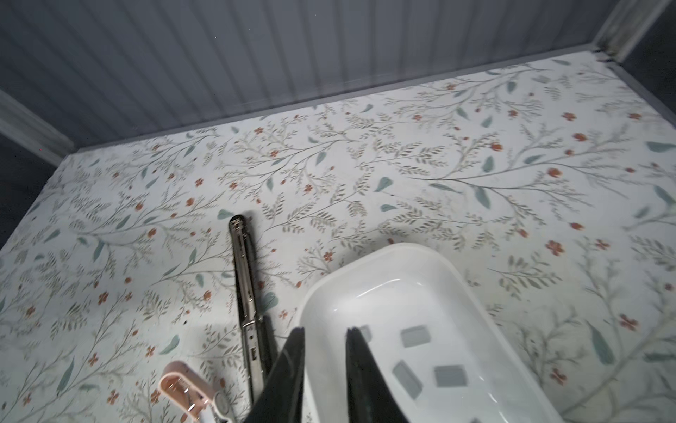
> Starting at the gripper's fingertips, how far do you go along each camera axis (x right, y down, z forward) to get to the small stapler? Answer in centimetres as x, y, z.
(-14.4, 11.5, 14.2)
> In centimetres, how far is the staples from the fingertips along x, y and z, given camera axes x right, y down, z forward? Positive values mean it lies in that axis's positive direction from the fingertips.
(9.6, 8.0, 15.8)
